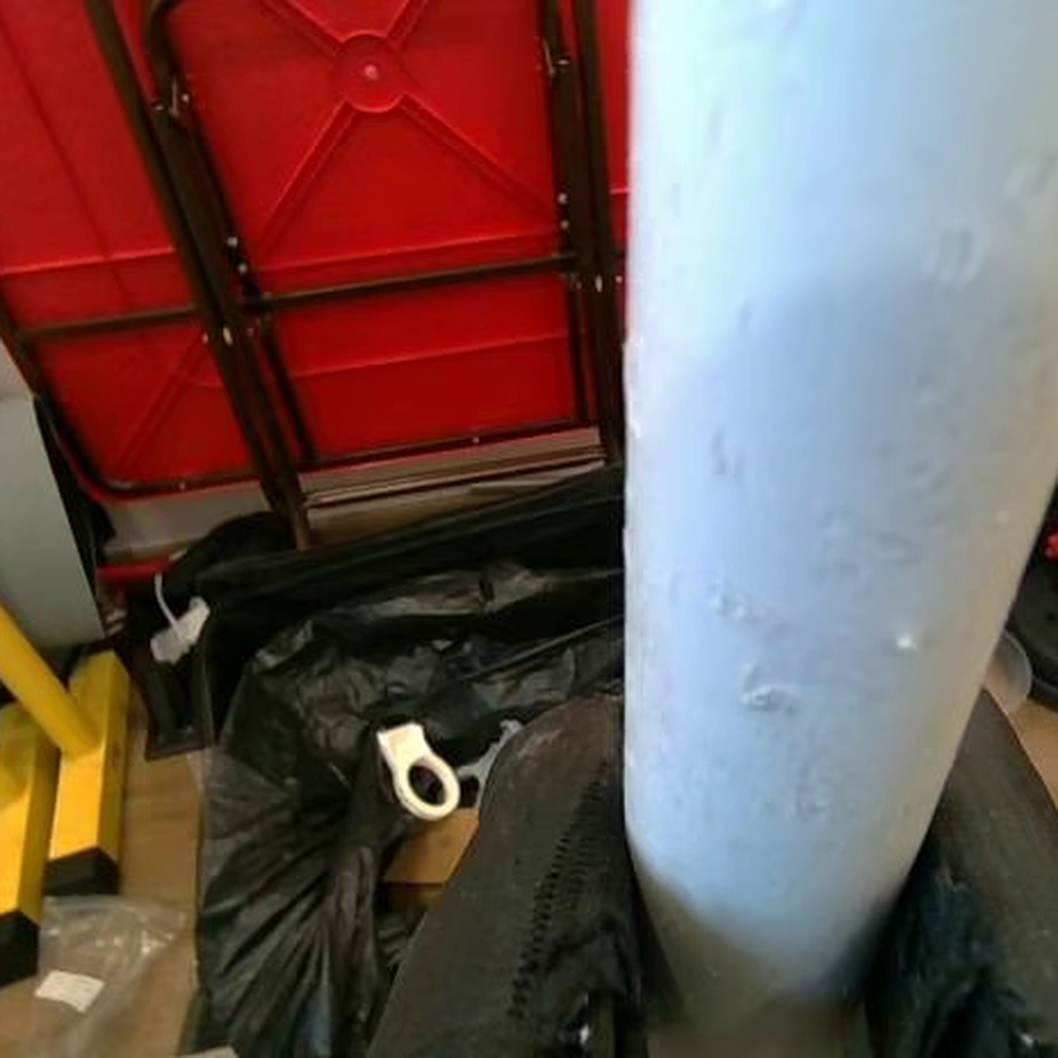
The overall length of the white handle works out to 8.7cm.
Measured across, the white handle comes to 5.2cm.
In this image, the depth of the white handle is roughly 82.3cm.
